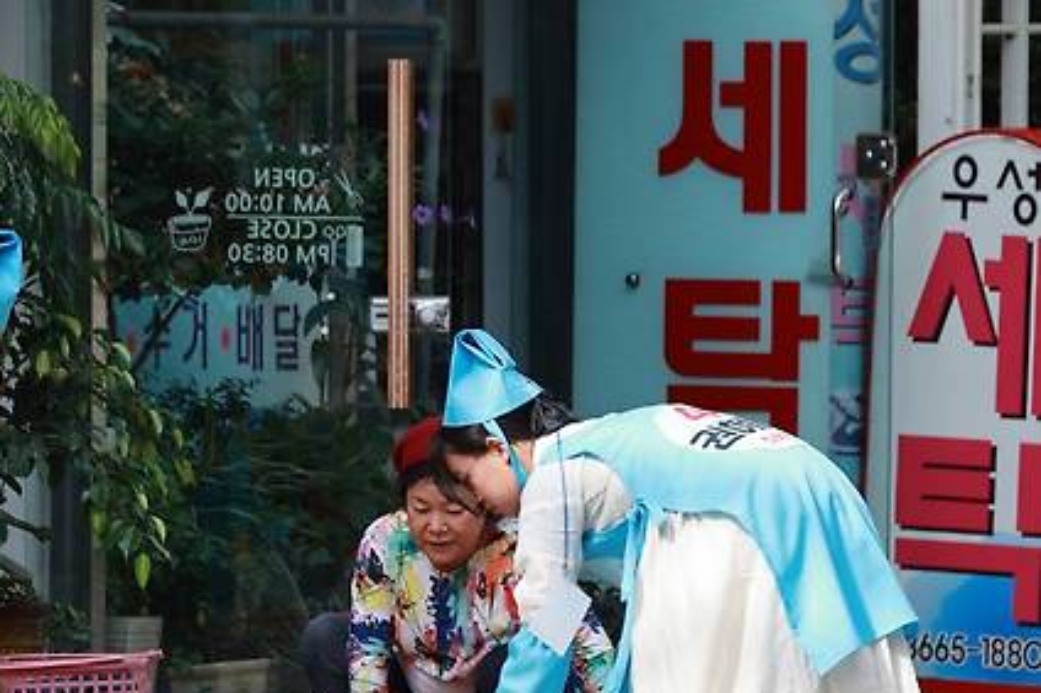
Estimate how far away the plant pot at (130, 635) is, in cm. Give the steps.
Endpoints: (106, 634), (162, 633)
True span ≈ 18.1 cm
Span in pixels = sqrt((162 - 106)^2 + (634 - 633)^2) = 56 px
Focal length ≈ 6770 px
Depth = focal length * true span / span in pixels = 6770 * 18.1 / 56 = 2188.2 cm
